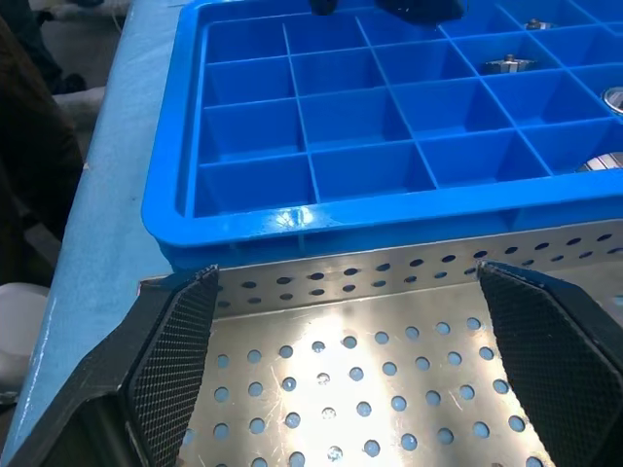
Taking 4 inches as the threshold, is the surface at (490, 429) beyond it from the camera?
Yes.
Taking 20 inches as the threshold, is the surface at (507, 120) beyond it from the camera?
No.
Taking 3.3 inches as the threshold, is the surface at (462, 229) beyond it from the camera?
Yes.
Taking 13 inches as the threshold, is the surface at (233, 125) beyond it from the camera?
No.
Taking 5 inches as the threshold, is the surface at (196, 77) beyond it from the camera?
Yes.
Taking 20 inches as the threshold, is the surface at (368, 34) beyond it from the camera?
No.
